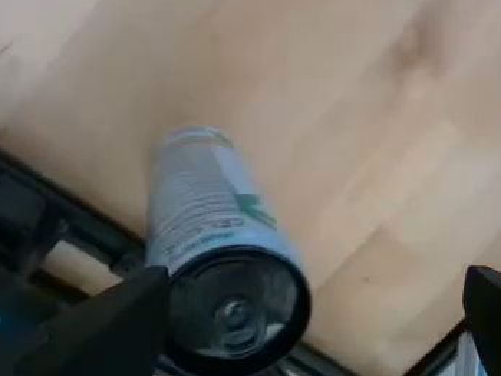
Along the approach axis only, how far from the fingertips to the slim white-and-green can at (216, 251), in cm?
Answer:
It's 3.4 centimetres.
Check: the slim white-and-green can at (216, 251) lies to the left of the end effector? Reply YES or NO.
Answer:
YES
